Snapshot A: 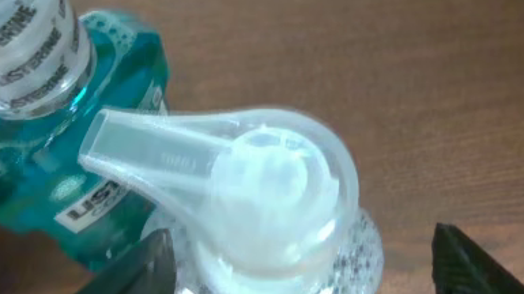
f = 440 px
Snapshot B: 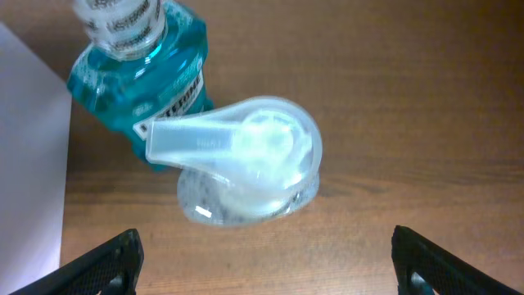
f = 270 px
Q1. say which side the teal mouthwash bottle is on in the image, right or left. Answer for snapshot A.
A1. Left

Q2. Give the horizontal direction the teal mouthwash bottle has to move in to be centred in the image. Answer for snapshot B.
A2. Right

